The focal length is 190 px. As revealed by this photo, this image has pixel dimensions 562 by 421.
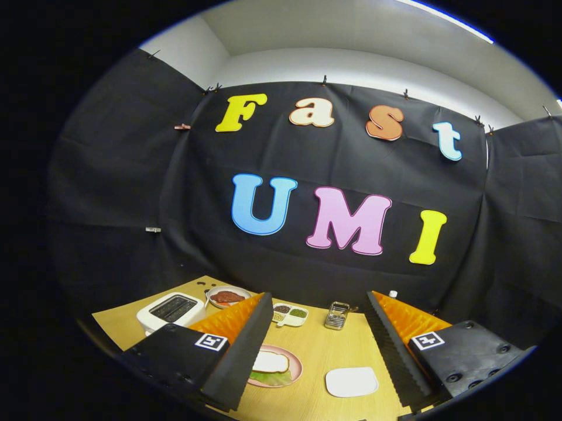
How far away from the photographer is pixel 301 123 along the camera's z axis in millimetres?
875

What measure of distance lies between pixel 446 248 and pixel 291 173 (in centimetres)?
85.4

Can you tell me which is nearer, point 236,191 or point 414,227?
point 414,227

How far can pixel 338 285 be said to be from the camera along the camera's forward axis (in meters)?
0.781

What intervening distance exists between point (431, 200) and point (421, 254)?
0.946ft

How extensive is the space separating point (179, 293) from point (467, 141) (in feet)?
4.884

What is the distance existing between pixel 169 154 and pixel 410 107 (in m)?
1.449

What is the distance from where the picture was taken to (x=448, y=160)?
0.642 metres

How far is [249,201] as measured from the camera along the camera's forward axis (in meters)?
0.927

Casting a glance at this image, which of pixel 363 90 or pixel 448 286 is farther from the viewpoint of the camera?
pixel 363 90

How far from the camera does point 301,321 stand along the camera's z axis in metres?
0.614

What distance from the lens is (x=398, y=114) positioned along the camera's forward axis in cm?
73.7

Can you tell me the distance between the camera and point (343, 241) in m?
0.782

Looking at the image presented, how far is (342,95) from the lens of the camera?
2.673 feet

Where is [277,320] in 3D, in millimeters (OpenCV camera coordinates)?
(-39, 471, 614)

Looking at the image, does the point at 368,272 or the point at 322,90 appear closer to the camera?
the point at 368,272

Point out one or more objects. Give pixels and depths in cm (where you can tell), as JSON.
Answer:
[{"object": "metal holder", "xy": [337, 316], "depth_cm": 57.7}, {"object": "white toaster", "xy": [170, 310]}, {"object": "white cap", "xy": [393, 294]}, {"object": "wooden table", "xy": [347, 345], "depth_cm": 45.5}, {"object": "pink plate", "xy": [296, 367]}, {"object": "white tray", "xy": [351, 381]}]

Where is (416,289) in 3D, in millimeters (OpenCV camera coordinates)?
(616, 435, 662)
